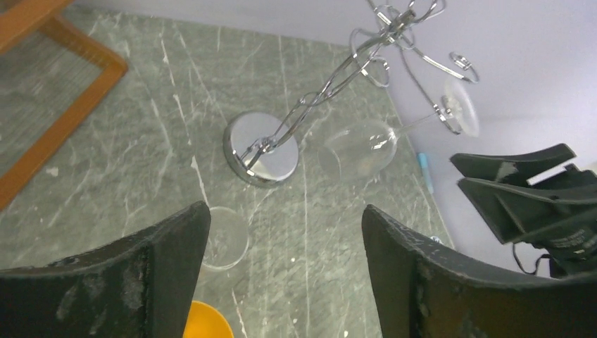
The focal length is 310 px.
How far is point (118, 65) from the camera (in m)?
0.440
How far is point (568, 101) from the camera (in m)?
0.614
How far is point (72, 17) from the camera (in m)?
0.457
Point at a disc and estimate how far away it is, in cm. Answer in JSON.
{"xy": [459, 105], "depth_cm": 29.2}
